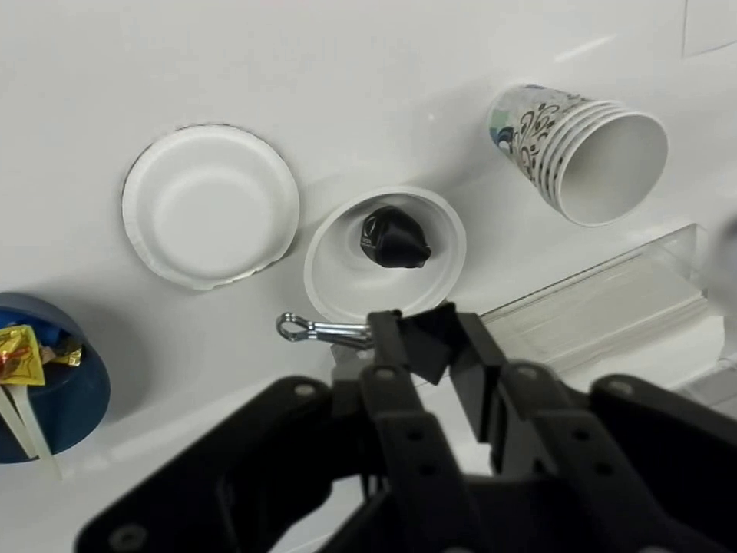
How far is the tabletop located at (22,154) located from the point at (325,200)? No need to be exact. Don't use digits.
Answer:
Twenty-five centimetres
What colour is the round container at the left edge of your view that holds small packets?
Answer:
Dark blue
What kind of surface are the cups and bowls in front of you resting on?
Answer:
They are on a smooth, glossy white surface.
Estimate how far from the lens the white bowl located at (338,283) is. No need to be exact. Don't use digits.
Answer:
Fifty-five centimetres
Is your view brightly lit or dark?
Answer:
Brightly lit
